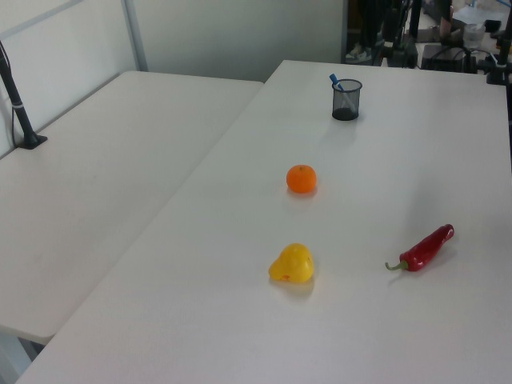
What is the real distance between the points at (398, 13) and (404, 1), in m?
0.04
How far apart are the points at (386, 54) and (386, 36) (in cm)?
4.6
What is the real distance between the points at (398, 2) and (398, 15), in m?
0.04
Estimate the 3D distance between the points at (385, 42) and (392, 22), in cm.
5.4
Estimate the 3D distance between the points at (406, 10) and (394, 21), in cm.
5.3
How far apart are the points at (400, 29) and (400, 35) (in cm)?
9.4
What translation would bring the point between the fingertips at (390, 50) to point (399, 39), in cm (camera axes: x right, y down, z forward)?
2.6, -3.0, 2.3
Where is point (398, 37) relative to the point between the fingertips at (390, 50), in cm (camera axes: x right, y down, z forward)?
2.4, -3.5, 2.1
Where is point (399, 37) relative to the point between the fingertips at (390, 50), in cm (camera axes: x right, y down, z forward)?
2.5, -3.4, 2.0
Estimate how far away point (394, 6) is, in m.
0.98
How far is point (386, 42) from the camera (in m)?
1.01
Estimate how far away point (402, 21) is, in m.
1.00
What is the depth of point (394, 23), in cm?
96.9
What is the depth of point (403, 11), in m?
1.00
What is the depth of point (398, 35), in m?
1.09
